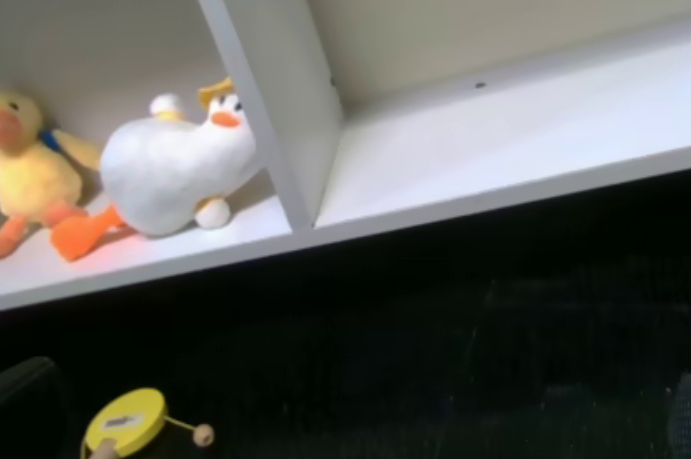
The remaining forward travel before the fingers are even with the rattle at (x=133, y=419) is 0.168 metres.
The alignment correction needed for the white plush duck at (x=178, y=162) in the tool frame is 0.100 metres left and 0.069 metres down.
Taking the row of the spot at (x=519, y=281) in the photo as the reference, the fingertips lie below it.
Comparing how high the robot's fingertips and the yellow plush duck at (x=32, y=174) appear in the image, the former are lower.
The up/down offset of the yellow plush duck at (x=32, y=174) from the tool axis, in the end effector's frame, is 0.120 metres down.
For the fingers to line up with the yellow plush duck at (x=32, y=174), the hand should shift 0.245 metres left.
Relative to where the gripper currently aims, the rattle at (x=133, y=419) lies 0.128 metres left and 0.211 metres down.
